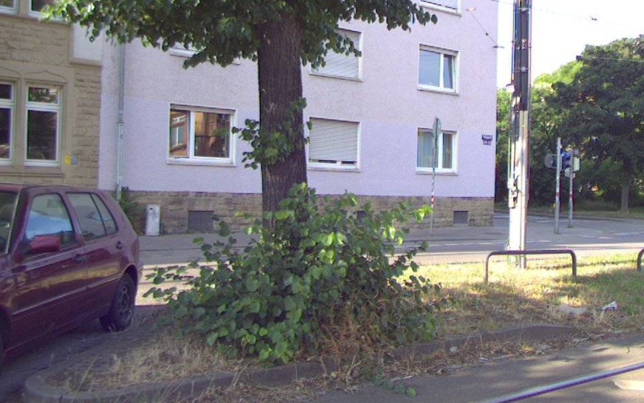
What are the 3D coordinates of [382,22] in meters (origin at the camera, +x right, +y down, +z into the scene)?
(0.58, -1.64, 6.13)

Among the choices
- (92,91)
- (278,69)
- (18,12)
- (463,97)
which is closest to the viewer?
(278,69)

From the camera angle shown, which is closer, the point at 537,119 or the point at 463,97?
the point at 463,97

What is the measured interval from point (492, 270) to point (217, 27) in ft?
22.4

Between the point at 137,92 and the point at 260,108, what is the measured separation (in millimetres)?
12746

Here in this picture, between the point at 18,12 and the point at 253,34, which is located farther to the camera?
the point at 18,12

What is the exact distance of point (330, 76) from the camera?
20.9 m

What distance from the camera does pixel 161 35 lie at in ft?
21.1

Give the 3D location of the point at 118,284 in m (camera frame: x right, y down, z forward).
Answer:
(-2.06, 0.80, 6.66)

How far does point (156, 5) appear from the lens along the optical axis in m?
4.57

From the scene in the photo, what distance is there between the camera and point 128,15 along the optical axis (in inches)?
184

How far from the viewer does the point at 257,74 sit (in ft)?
18.4

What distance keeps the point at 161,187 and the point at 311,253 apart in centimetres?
1336

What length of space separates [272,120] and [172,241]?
437 inches

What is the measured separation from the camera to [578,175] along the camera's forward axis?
53.4m

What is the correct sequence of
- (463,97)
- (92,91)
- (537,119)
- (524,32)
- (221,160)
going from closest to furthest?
(524,32), (92,91), (221,160), (463,97), (537,119)

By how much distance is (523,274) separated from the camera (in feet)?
31.7

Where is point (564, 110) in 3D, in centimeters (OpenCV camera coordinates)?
(1586, -574, 4201)

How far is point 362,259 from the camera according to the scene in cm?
578

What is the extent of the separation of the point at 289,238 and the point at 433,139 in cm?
1646

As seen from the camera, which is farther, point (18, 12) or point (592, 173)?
point (592, 173)

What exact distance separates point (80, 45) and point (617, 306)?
14.1 meters

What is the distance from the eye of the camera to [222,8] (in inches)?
195
